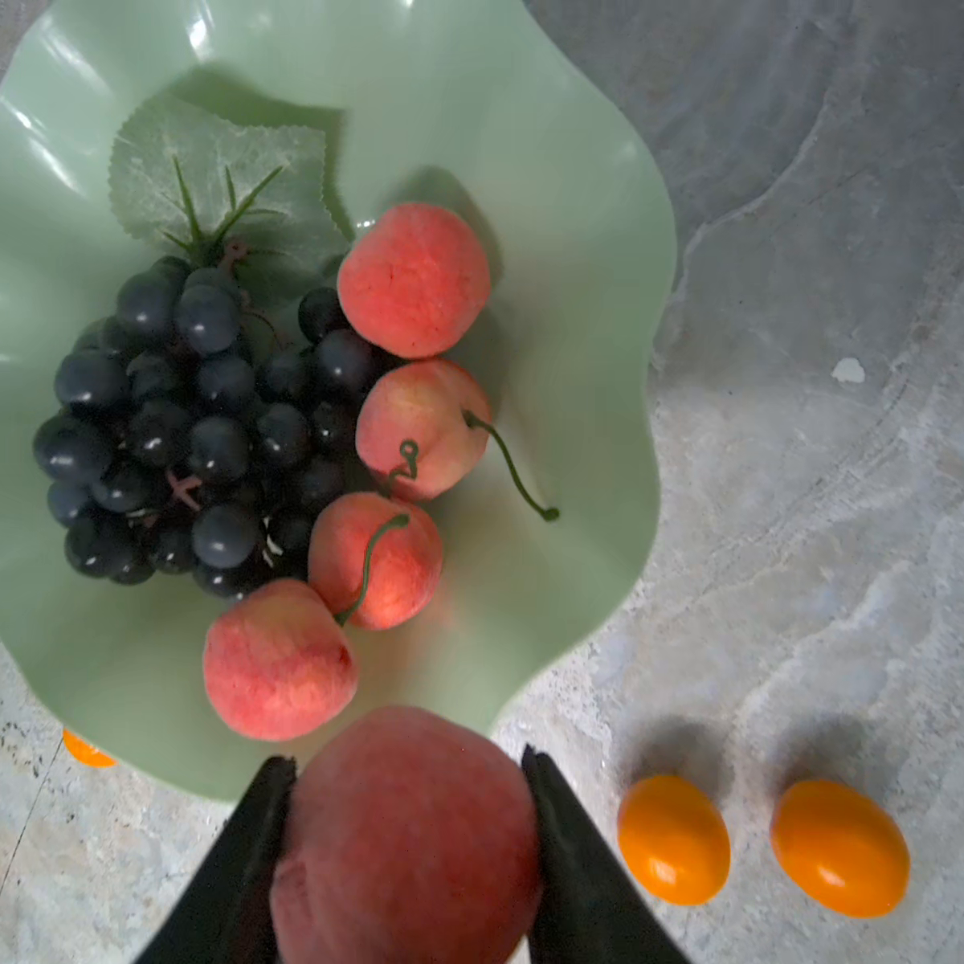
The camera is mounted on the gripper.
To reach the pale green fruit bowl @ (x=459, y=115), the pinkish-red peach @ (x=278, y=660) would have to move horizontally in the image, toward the right.
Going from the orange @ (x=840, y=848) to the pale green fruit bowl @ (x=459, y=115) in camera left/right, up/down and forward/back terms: 10.7 centimetres to the left, 18.9 centimetres up and 0.6 centimetres back.
